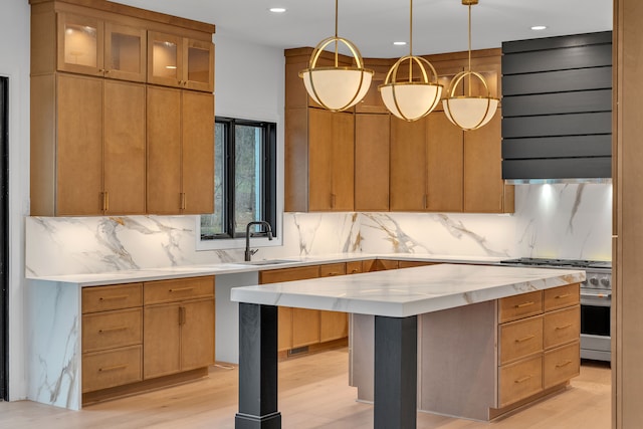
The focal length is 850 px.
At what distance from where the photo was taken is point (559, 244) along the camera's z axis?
747cm

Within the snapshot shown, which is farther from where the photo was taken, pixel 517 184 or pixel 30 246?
pixel 517 184

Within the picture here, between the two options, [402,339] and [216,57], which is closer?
[402,339]

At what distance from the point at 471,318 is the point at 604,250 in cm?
262

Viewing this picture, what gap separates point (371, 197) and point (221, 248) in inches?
67.5

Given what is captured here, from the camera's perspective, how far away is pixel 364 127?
8031 mm

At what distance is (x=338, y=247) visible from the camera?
8.33 m

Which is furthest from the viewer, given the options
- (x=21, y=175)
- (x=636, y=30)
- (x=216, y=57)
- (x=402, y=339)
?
(x=216, y=57)

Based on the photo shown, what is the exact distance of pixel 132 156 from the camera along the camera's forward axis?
19.4 feet

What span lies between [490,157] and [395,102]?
3027mm

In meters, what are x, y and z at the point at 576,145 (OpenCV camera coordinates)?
(2.09, -0.57, 6.96)

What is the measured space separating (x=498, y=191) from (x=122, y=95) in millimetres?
3439

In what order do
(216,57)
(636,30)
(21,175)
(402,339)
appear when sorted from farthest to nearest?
1. (216,57)
2. (21,175)
3. (402,339)
4. (636,30)

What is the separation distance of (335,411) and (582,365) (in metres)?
2.50

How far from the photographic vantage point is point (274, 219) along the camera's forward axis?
7574mm

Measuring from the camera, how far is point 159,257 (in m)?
6.47

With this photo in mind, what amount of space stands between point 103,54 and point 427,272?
103 inches

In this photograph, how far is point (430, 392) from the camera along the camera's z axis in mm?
5246

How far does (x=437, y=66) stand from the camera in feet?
25.6

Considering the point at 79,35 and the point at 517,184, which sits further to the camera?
the point at 517,184

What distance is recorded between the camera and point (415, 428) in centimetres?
415

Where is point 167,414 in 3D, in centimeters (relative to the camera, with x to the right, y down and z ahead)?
(-95, 123, 523)

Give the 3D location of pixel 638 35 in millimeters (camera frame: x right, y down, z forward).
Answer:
(936, -528, 2502)
